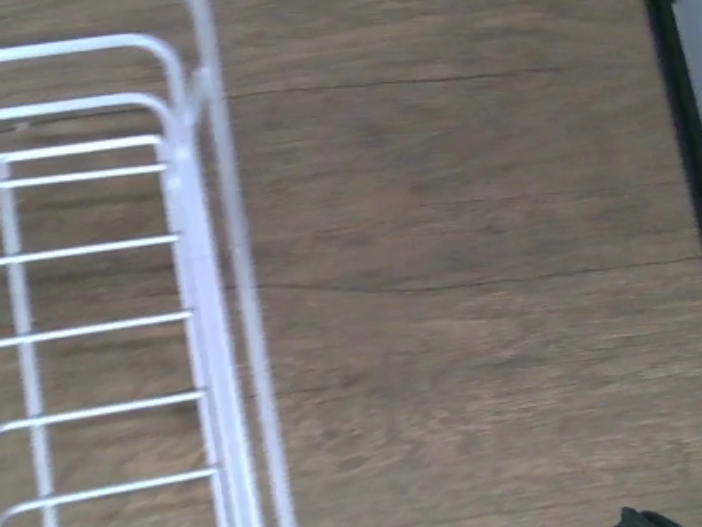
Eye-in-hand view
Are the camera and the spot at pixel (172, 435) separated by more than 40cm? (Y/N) N
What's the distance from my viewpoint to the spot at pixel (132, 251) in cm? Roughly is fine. I'd estimate 28cm.
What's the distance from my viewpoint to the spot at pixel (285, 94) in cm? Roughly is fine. Approximately 30cm.
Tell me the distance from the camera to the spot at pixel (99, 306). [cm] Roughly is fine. 27cm or so.
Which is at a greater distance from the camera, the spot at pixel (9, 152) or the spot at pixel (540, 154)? The spot at pixel (540, 154) is more distant.
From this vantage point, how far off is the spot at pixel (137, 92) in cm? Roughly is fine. Maybe 29cm.
